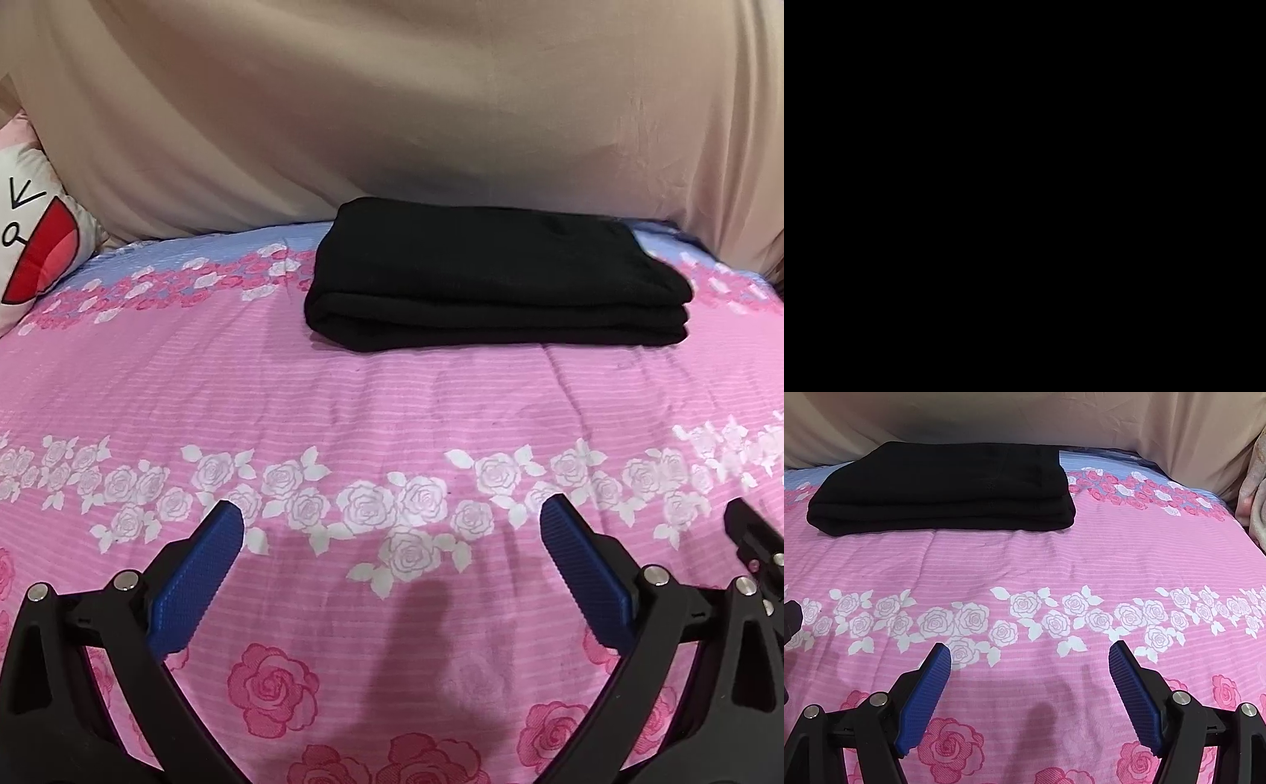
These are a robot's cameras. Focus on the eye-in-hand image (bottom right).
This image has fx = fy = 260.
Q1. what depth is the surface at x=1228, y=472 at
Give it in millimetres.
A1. Roughly 406 millimetres.

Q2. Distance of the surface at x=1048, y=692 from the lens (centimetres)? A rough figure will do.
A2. Maybe 14 centimetres.

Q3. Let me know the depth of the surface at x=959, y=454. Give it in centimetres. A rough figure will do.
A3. Somewhere near 30 centimetres.

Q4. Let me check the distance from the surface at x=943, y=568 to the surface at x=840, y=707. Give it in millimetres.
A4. Around 139 millimetres.

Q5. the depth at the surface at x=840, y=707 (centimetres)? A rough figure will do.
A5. 11 centimetres or so.

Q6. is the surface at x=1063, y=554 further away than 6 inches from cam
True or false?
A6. True.

